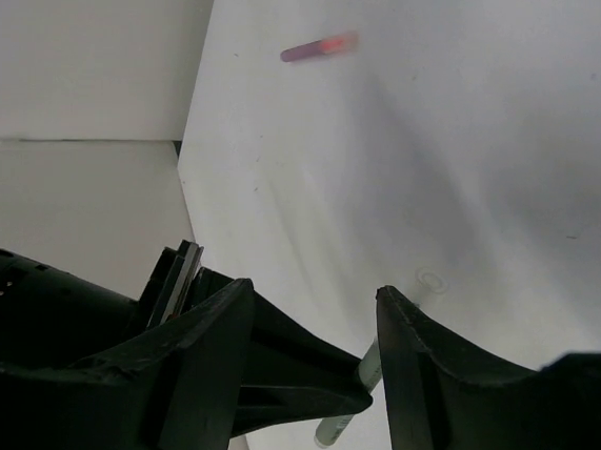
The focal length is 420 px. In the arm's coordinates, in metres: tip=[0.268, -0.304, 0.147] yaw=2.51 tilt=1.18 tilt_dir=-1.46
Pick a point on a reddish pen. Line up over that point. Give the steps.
Reddish pen: pixel (341, 43)
Going straight down, the gripper lands at: (533, 263)
Offset right in the picture ≈ -0.173 m
Offset up in the picture ≈ 0.157 m
Picture right, in the arm's axes = (cos(yaw), sin(yaw)) = (cos(2.51), sin(2.51)) = (-0.807, 0.590)
Picture up, in the arm's axes = (-sin(yaw), cos(yaw)) = (-0.590, -0.807)
Move = offset right × picture right + offset up × picture up = -0.173 × (-0.807, 0.590) + 0.157 × (-0.590, -0.807) = (0.047, -0.229) m
Target = tip + move = (0.268, -0.304) + (0.047, -0.229) = (0.315, -0.533) m
Length of the move = √(0.047² + (-0.229)²) = 0.234 m
Lined up already (within 0.02 m)? 0.234 ≥ 0.02, so no
